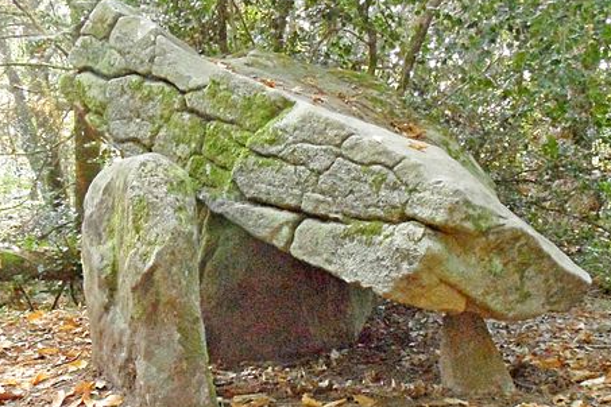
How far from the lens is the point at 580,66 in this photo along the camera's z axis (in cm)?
611

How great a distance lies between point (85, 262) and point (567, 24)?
153 inches

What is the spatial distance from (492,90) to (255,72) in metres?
2.21

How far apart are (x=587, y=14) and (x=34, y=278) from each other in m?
7.12

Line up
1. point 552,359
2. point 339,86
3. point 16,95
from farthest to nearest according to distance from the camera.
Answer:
point 16,95 > point 339,86 > point 552,359

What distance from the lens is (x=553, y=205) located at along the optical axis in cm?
738

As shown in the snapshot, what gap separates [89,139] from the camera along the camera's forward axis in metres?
10.2

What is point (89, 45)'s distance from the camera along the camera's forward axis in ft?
19.0

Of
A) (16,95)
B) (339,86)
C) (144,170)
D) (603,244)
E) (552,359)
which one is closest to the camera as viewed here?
(144,170)

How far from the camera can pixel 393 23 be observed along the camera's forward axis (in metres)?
7.59

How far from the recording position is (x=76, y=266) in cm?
954

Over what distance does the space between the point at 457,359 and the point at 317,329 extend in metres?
1.38

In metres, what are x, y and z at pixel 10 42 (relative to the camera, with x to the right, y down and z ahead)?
(-5.05, -2.74, 12.93)

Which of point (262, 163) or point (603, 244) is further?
point (603, 244)

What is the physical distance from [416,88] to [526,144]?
3.87 feet

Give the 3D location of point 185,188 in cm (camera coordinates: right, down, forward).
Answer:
(-69, -9, 435)

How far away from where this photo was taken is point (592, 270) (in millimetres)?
7569

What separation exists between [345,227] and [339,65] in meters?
3.75

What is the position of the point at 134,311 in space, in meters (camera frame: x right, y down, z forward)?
(-0.95, 0.60, 4.10)

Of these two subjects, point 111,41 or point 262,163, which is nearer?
point 262,163

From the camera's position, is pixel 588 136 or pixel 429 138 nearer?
pixel 429 138

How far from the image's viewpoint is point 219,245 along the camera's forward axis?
5362 millimetres

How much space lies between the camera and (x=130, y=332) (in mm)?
4204
